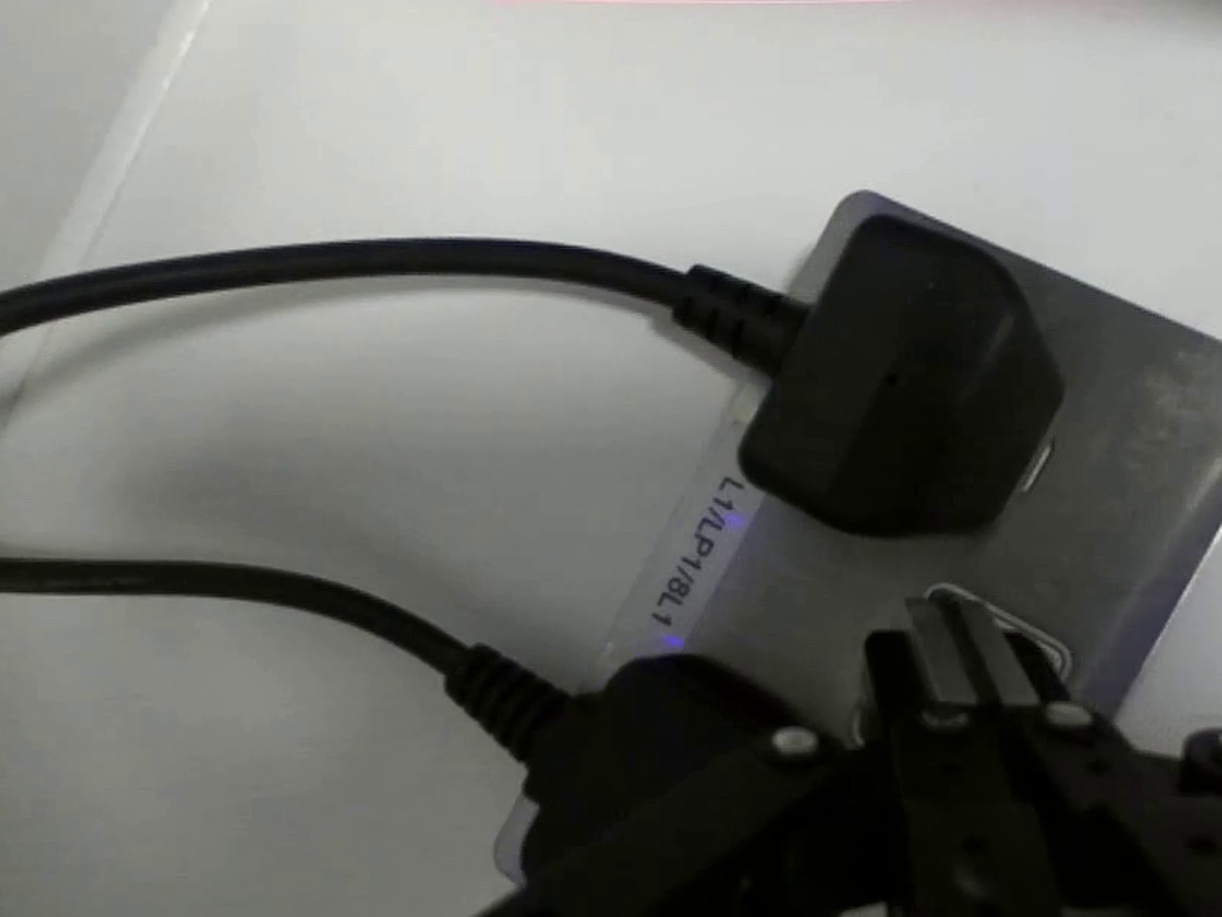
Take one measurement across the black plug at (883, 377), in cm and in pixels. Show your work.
True span ~ 4.9 cm
Edges: (743, 439), (1031, 313)
Span in pixels = sqrt((1031 - 743)**2 + (439 - 313)**2) = 314 px
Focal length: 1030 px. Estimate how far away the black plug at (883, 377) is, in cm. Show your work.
Depth = focal length * true span / span in pixels = 1030 * 4.9 / 314 = 16.1 cm
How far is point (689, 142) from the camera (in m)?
0.203
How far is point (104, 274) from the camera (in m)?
0.192
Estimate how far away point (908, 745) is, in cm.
11.6
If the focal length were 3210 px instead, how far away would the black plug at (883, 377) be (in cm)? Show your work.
Depth = focal length * true span / span in pixels = 3210 * 4.9 / 314 = 50.1 cm
